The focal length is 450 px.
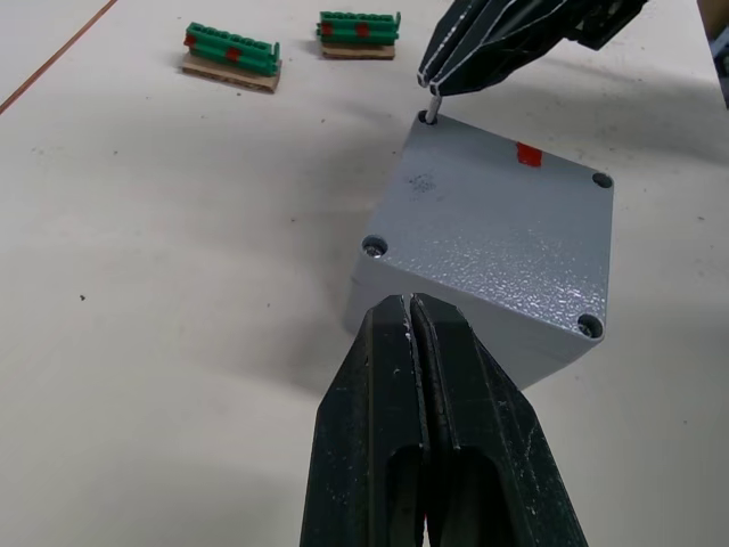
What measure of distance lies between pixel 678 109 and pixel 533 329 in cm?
26.1

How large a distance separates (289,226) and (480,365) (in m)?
0.139

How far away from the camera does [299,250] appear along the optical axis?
7.42 inches

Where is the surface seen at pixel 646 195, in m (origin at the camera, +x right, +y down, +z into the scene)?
(0.154, -0.043, 0.241)

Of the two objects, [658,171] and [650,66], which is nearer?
[658,171]

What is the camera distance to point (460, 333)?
0.076 meters

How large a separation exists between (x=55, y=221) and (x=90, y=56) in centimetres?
11.3

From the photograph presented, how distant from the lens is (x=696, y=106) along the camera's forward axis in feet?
0.981

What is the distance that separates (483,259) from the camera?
0.440 feet

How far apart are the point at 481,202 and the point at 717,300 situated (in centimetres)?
14.9

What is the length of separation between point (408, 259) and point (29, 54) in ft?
0.788

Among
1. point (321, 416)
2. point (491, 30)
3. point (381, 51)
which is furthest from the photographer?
point (381, 51)

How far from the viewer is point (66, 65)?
0.229 m

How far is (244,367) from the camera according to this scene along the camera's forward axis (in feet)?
0.523

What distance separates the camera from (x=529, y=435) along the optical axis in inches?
2.46

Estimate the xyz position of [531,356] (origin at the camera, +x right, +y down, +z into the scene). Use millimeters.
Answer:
(49, 24, 131)

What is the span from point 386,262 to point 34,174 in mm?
166

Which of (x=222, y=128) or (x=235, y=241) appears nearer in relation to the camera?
(x=235, y=241)

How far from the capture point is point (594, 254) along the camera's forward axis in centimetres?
14.2

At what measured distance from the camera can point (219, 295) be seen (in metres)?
0.172

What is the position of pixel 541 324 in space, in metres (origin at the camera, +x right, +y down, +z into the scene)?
(0.050, 0.014, 0.126)

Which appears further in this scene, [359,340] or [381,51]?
[381,51]

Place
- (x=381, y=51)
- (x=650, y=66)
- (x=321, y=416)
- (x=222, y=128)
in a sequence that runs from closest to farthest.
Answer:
(x=321, y=416) → (x=222, y=128) → (x=381, y=51) → (x=650, y=66)
